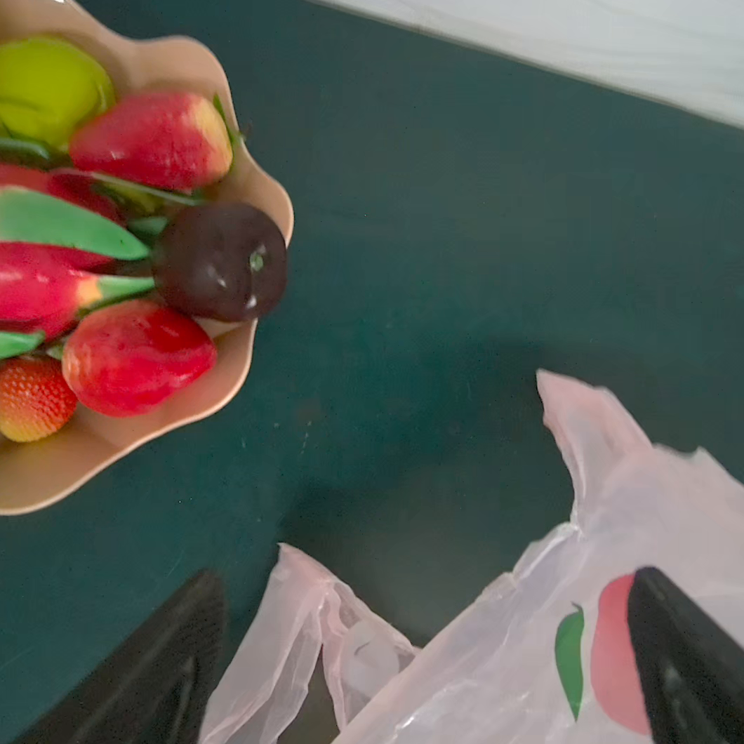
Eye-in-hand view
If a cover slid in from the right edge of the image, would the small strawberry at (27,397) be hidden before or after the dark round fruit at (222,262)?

after

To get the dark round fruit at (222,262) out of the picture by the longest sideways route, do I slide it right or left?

right

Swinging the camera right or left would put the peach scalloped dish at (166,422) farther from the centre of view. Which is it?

right

